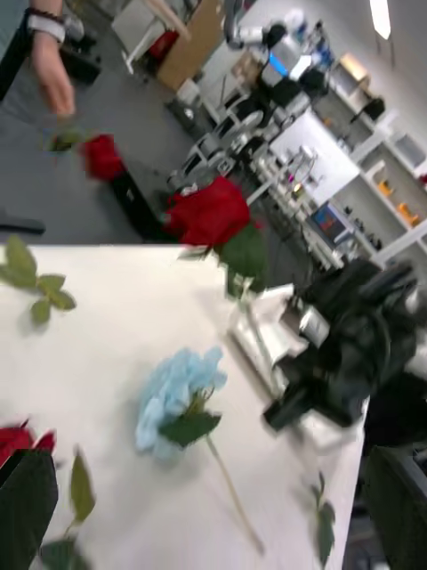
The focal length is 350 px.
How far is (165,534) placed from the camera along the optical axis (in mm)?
417

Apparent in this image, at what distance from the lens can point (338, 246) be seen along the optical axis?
3127 mm

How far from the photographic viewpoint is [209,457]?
54.2 cm

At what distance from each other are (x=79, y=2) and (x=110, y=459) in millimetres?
5765

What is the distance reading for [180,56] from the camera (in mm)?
5416

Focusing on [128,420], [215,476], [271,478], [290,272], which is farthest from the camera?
[290,272]

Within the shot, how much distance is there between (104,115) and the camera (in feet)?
10.257

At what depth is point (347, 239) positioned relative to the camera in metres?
3.165

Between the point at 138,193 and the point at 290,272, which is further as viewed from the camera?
the point at 290,272

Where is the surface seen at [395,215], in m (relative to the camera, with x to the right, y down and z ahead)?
(2.772, -1.046, 5.231)

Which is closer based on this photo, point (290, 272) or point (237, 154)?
point (237, 154)

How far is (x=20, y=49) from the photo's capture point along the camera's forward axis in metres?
1.480

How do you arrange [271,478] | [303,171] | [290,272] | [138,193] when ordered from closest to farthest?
1. [271,478]
2. [138,193]
3. [303,171]
4. [290,272]

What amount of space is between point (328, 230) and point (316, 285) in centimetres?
118.1

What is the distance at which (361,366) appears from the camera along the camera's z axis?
371 mm

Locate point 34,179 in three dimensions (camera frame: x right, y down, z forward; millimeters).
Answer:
(-961, -574, 1877)

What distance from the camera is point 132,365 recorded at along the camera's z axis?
543 millimetres

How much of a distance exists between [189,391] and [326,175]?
2.855 m

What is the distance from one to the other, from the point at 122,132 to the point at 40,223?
1.859m

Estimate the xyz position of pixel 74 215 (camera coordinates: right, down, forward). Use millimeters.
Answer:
(-766, -392, 1940)

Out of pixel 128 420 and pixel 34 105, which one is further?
pixel 34 105

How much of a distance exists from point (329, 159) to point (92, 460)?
3.005 m

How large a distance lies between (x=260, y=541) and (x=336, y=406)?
0.991 ft
